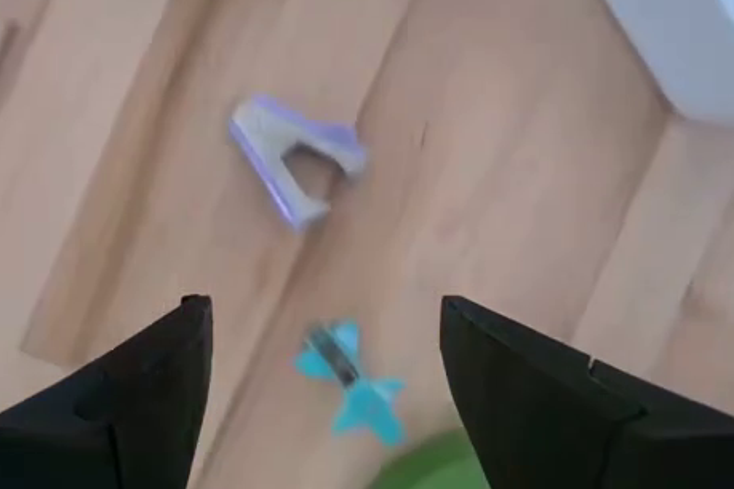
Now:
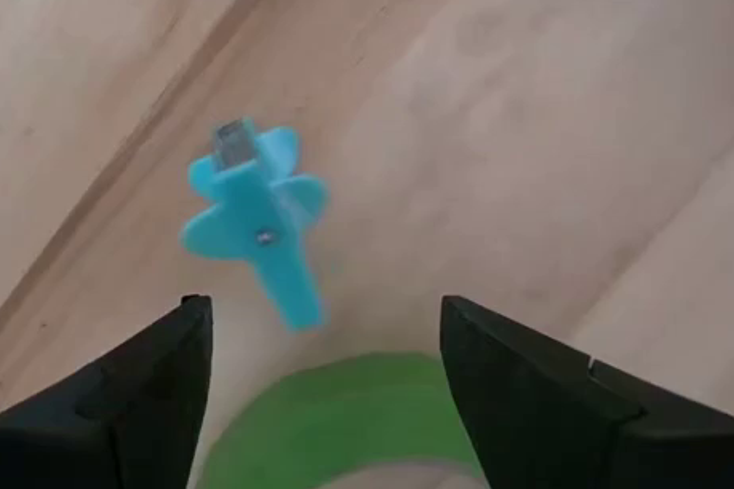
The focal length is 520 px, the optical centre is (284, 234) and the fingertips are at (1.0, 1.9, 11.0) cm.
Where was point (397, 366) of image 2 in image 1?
[451, 450]
